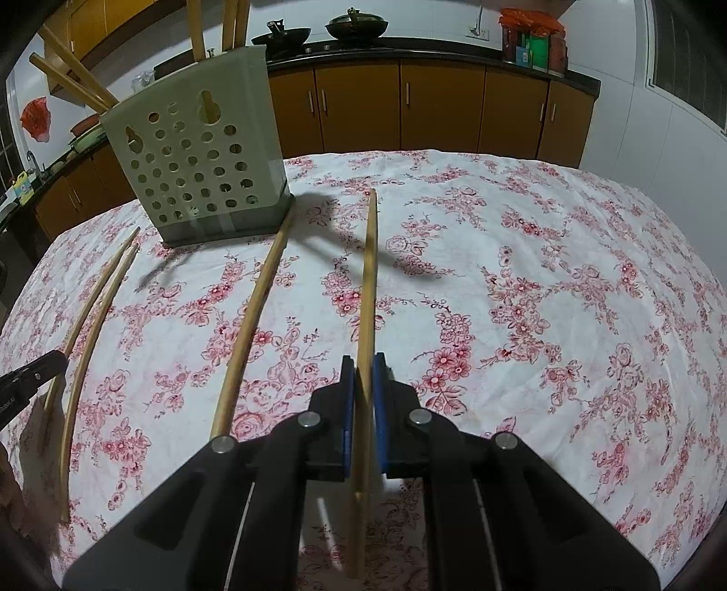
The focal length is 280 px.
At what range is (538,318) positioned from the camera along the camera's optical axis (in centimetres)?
14.3

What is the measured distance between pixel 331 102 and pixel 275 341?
4.225ft

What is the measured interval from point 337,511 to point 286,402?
5.7 cm

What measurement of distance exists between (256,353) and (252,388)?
0.065ft

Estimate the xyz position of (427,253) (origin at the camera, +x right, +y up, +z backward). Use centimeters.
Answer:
(4.4, 2.9, -18.5)

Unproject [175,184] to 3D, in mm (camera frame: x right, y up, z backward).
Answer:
(-143, 86, -167)

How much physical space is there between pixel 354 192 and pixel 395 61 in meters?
1.154

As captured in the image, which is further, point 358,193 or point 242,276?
point 358,193

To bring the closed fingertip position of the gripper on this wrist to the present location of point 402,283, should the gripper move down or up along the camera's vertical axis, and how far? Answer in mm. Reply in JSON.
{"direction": "up", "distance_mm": 44}

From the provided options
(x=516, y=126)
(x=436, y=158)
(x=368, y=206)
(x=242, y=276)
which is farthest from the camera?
(x=516, y=126)

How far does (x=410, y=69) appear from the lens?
0.927 meters

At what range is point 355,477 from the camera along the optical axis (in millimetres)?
98

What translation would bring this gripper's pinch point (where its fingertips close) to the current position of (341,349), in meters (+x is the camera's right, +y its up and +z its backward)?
(-0.012, 0.010, -0.011)

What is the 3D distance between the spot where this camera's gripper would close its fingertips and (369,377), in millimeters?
4

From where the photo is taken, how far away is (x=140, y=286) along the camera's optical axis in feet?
0.600

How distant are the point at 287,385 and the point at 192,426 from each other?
0.058 metres

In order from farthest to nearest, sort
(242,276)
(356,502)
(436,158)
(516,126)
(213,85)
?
(516,126) → (436,158) → (242,276) → (213,85) → (356,502)

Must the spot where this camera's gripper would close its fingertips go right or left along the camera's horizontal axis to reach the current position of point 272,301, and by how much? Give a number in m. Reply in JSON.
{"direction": "left", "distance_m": 0.055}

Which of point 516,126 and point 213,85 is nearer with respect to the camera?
point 213,85

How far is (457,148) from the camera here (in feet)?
4.060

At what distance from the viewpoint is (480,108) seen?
41.32 inches

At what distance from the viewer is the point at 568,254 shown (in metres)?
0.181

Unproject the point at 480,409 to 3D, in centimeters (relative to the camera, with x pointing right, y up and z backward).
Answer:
(5.5, -5.2, -11.3)

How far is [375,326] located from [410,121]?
1324mm

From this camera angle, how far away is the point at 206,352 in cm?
14.1

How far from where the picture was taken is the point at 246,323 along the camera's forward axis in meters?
0.151

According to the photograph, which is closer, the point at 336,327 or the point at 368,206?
the point at 336,327
